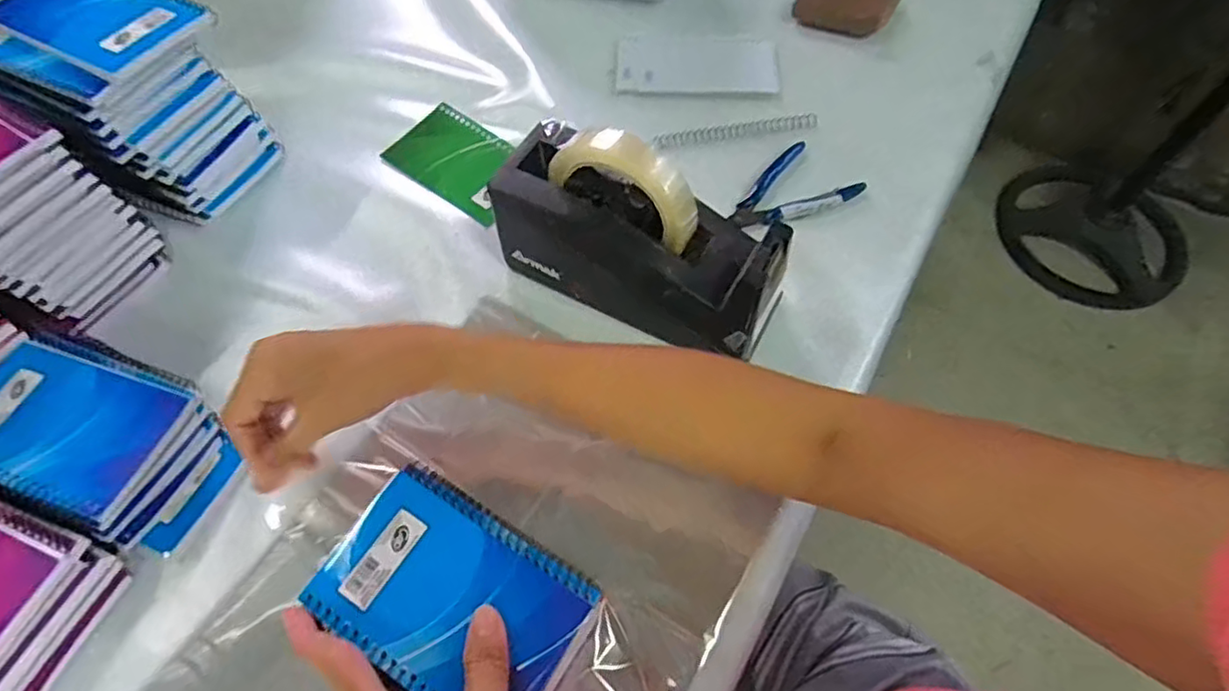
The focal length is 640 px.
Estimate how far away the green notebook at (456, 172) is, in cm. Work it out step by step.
Edge pixels: (383, 151), (494, 223)
True span: about 11.4 cm
Apparent span = sqrt((494 - 383)^2 + (223 - 151)^2) = 132 px
Depth = focal length * true span / apparent span = 640 * 11.4 / 132 = 55.3 cm
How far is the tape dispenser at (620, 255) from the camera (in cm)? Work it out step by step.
Edge pixels: (492, 178), (774, 308)
True span: about 21.1 cm
Apparent span = sqrt((774 - 492)^2 + (308 - 178)^2) = 311 px
Depth = focal length * true span / apparent span = 640 * 21.1 / 311 = 43.4 cm
